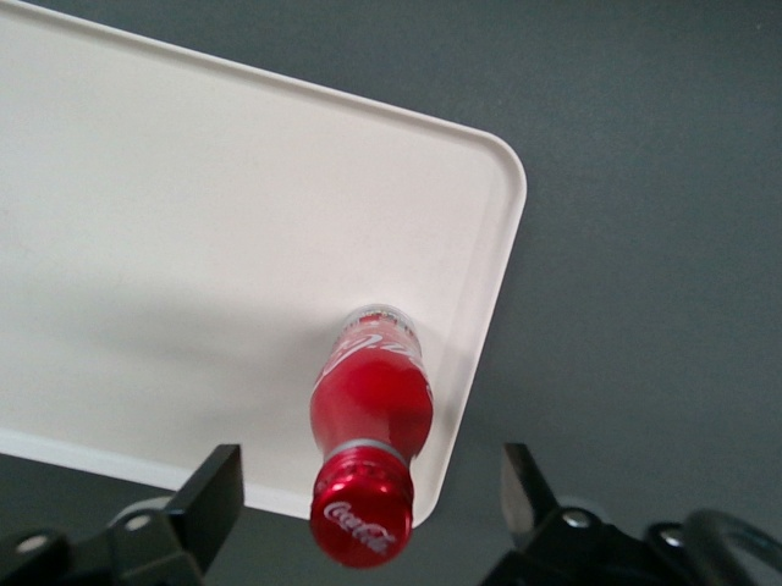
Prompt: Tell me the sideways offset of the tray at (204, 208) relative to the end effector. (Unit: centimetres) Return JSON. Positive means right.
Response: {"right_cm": -10.6}

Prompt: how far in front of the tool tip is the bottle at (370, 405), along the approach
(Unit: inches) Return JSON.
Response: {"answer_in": 0.8}

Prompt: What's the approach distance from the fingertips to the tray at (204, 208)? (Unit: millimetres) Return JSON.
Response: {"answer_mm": 139}

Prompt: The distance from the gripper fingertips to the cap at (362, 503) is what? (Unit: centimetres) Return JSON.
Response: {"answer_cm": 2.2}

